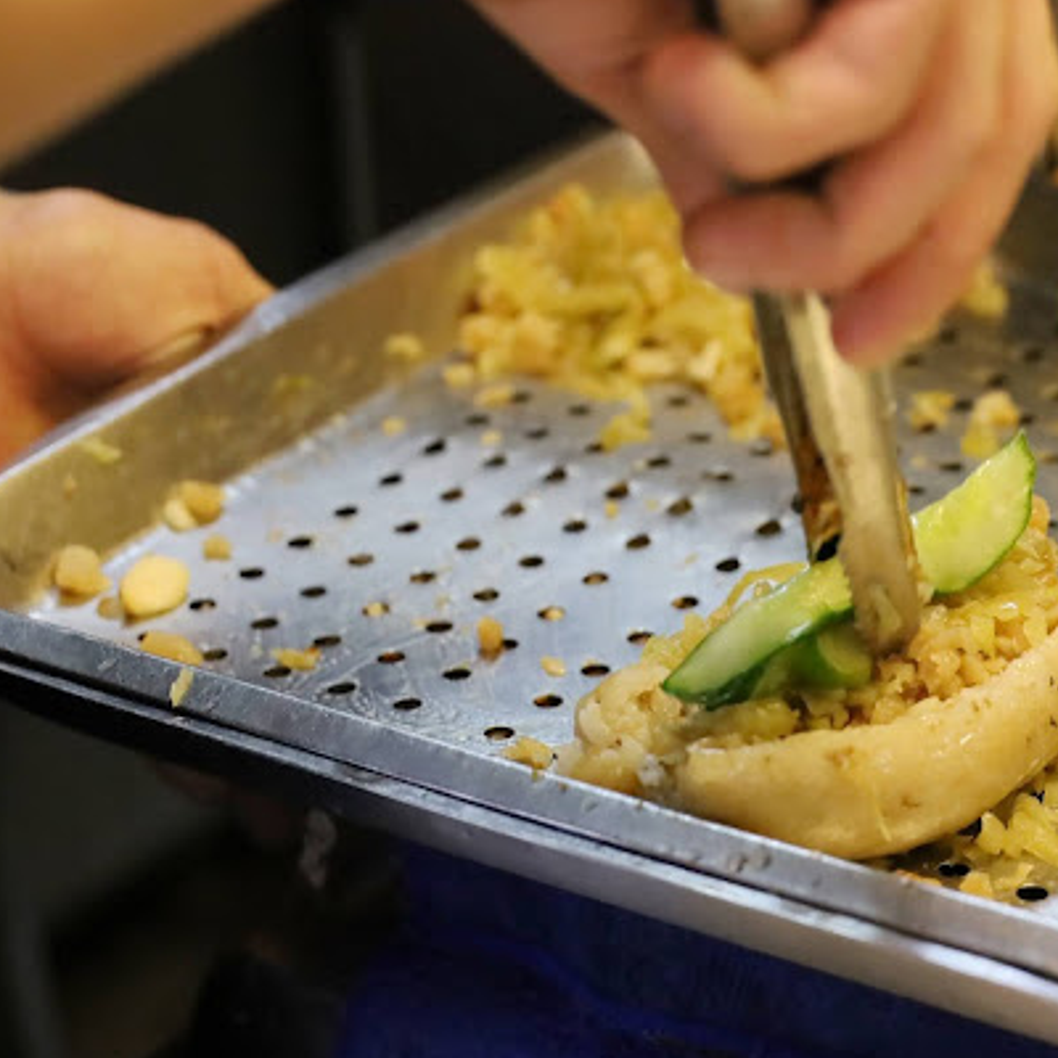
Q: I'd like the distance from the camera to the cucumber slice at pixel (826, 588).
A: approx. 0.59 metres
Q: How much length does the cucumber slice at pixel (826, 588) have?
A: approx. 0.08 metres
